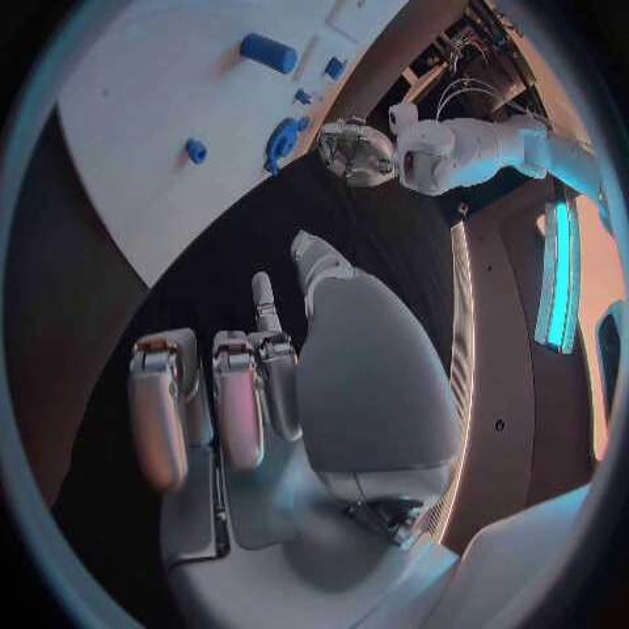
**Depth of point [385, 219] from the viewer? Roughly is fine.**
108 centimeters.

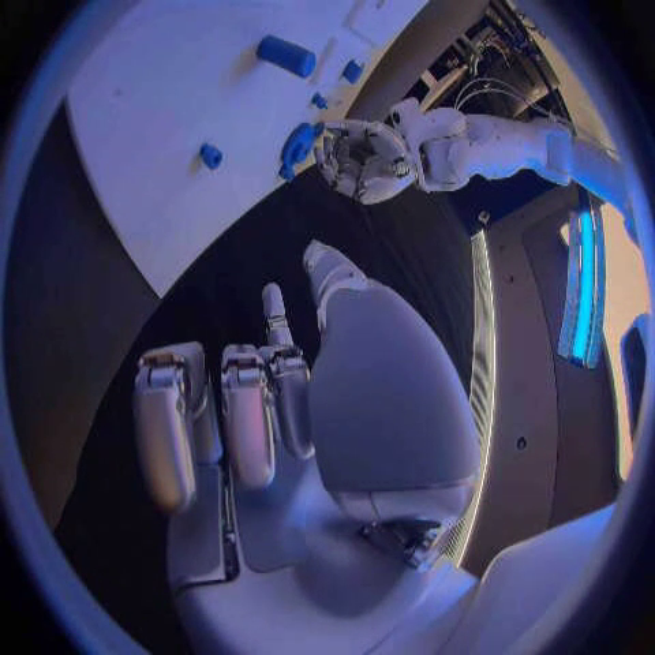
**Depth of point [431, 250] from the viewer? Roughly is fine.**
122 centimeters.

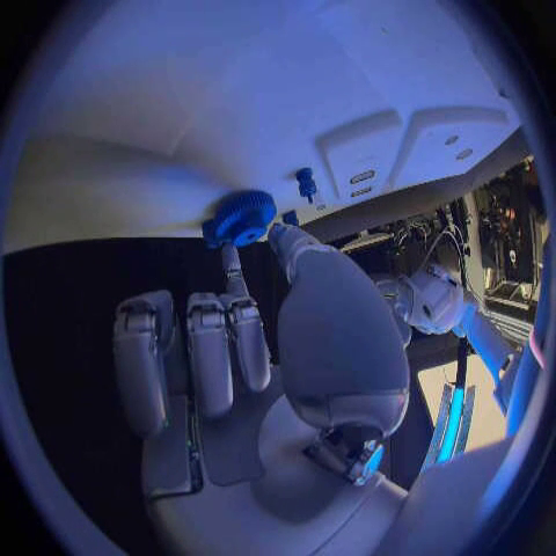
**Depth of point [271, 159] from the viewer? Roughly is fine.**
9 centimeters.

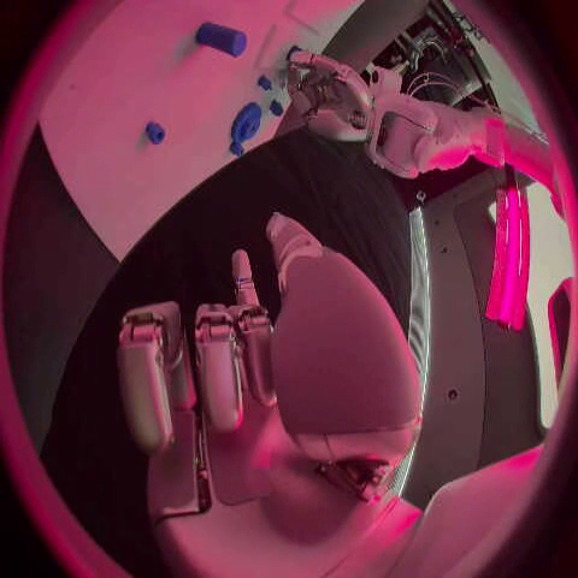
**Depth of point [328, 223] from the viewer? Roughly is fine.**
89 centimeters.

